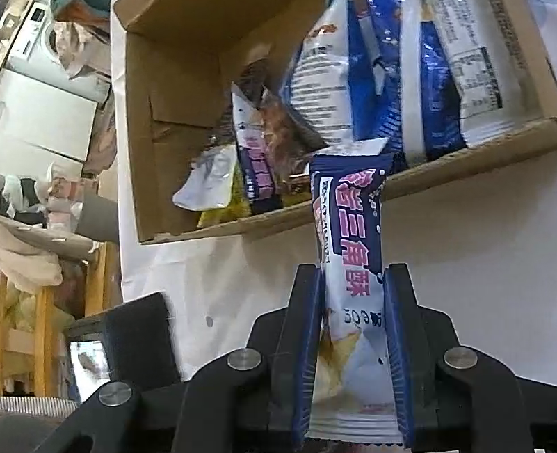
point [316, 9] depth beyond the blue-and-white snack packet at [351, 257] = 0.192m
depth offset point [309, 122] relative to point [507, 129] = 0.077m
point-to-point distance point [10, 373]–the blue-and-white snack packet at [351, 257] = 2.002m
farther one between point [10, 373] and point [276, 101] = point [10, 373]
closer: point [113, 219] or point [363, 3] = point [363, 3]
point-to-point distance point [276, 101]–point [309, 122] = 0.043m
